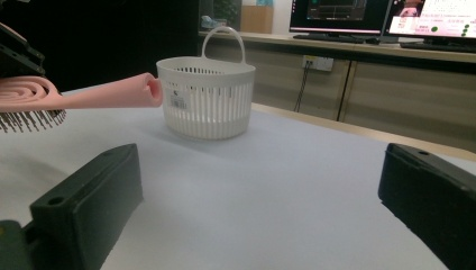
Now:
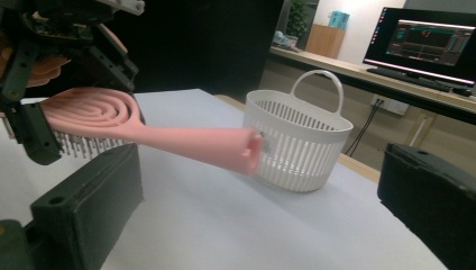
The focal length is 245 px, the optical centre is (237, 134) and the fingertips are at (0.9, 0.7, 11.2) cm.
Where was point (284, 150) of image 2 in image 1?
[198, 102]
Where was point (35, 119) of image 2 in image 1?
out of view
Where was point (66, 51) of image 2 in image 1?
out of view
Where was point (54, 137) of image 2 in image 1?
out of view
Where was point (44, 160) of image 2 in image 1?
out of view
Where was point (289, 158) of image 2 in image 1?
[204, 108]
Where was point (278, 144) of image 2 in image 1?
[192, 98]
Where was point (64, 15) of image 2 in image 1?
out of view
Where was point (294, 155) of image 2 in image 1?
[209, 104]
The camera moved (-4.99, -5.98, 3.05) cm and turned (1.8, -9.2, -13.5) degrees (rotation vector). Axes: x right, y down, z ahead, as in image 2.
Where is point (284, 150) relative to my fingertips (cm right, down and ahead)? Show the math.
Same point in image 1: (198, 102)
Lens distortion: small
With the camera's turn undone = (198, 102) rotated by (-1.8, 9.2, 13.5) degrees = (245, 107)
Disparity in y = 107 - 150 = -43 px
Pixels from centre = 107 - 134 = -27 px
Depth = (focal length * move down - pixels from centre * move ahead) / disparity = (245 * (-5.98) - (-27) * 3.05) / (-43) = (-1465.1 - (-82.35)) / (-43) = -1382.75 / (-43) = 32.2 cm
Right of the camera = (x - centre x) * depth / focal length = (284 - 237) * 32.2 / 245 = 6.2 cm
Down from the camera = (y - centre y) * depth / focal length = (150 - 134) * 32.2 / 245 = 2.1 cm
From the fingertips = (right, down, depth) - fingertips = (6.2, 2.1, 32.2) - (0.9, 0.7, 11.2) = (5.3, 1.4, 21.0) cm
Would closing now pinch that exact spot? no
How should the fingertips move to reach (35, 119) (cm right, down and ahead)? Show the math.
Same point in image 1: out of view, so can't triangulate
Depth ~ 15.7 cm
Right of the camera ~ -13.1 cm
Down from the camera ~ -1.0 cm
From the fingertips = (right, down, depth) - fingertips = (-13.1, -1.0, 15.7) - (0.9, 0.7, 11.2) = (-14.0, -1.7, 4.5) cm
Would closing now pinch that exact spot? no
